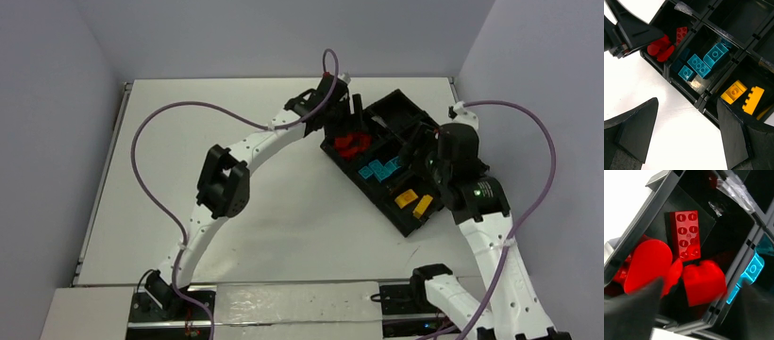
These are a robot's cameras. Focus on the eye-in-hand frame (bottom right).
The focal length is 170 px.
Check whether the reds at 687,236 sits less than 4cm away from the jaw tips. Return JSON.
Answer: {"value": false}
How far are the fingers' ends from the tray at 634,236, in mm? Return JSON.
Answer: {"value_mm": 64}
